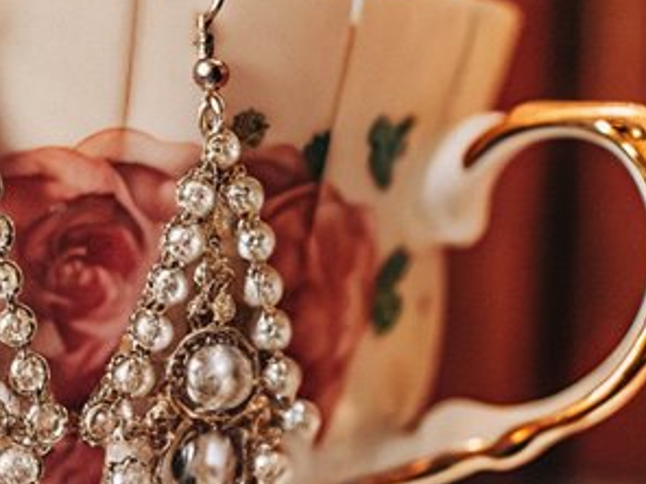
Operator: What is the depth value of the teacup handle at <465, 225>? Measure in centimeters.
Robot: About 24.8 cm.
